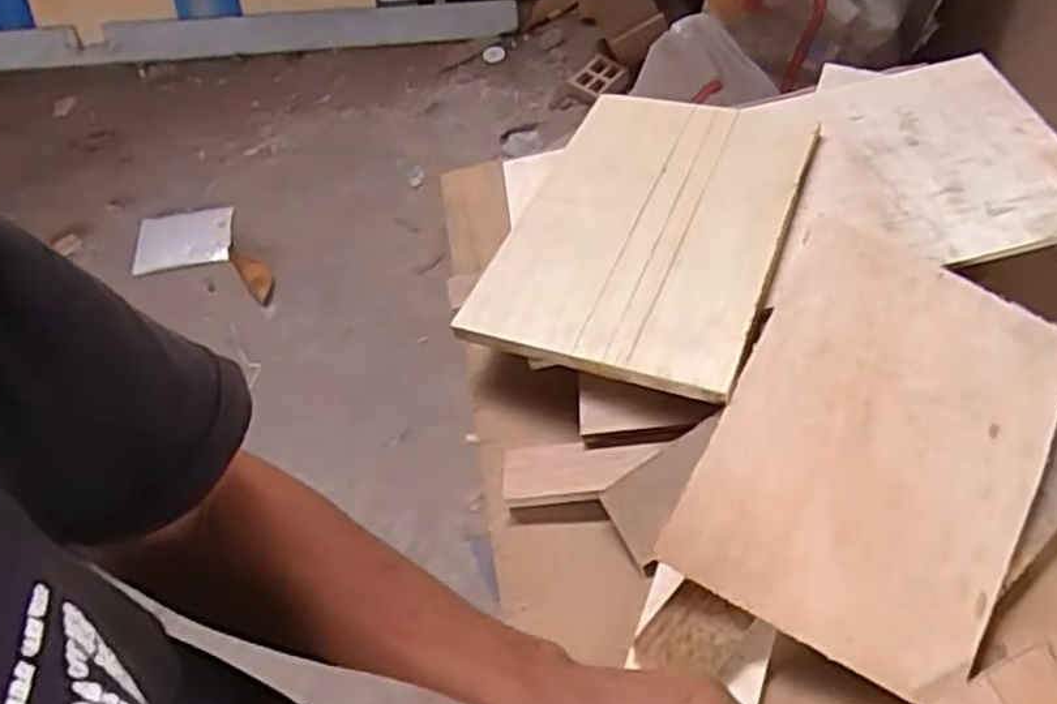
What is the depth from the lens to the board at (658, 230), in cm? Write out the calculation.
Edges: (680, 102), (591, 374)
True size across the line of sight ≈ 25.4 cm
Apparent size = √((680 − 591)² + (374 − 102)²) = 286 px
Focal length ≈ 810 px
Depth = focal length × true size / apparent size = 810 × 25.4 / 286 = 71.9 cm
